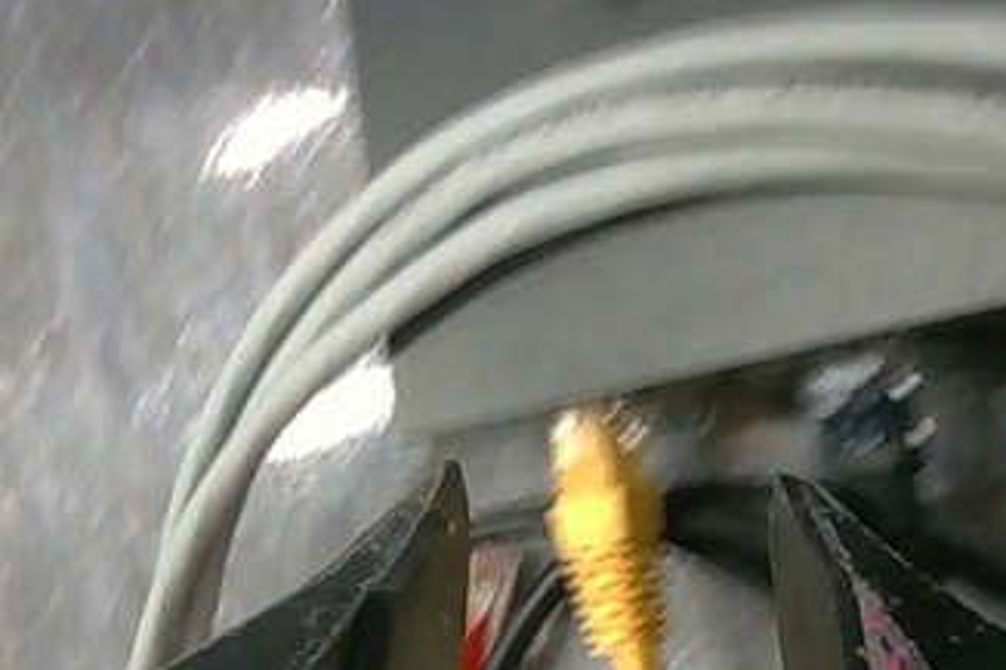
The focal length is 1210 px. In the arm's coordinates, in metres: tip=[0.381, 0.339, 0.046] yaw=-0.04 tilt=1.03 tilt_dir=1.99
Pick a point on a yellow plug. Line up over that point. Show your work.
Yellow plug: at (603, 480)
Spot straight below the gripper: (744, 489)
Gap right in the picture ≈ -0.013 m
Gap up in the picture ≈ 0.002 m
Picture right, in the arm's axes = (cos(yaw), sin(yaw)) = (cos(-0.04), sin(-0.04)) = (0.999, -0.040)
Picture up, in the arm's axes = (-sin(yaw), cos(yaw)) = (0.040, 0.999)
Move = gap right × picture right + gap up × picture up = -0.013 × (0.999, -0.040) + 0.002 × (0.040, 0.999) = (-0.013, 0.003) m
Target = tip + move = (0.381, 0.339) + (-0.013, 0.003) = (0.368, 0.342) m
Distance to move = √((-0.013)² + 0.003²) = 0.013 m
Lined up already (within 0.02 m)? 0.013 < 0.02, so yes
